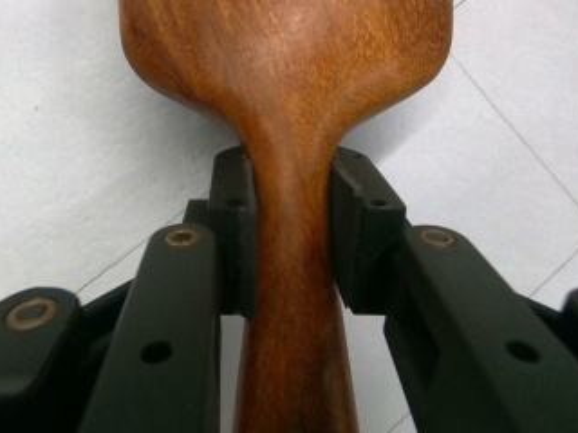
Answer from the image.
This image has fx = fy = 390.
The surface at (537, 237) has a depth from the camera of 139 mm.
The surface at (130, 394) has a depth from the camera of 44 mm.
The surface at (235, 363) has a depth from the camera of 111 mm.
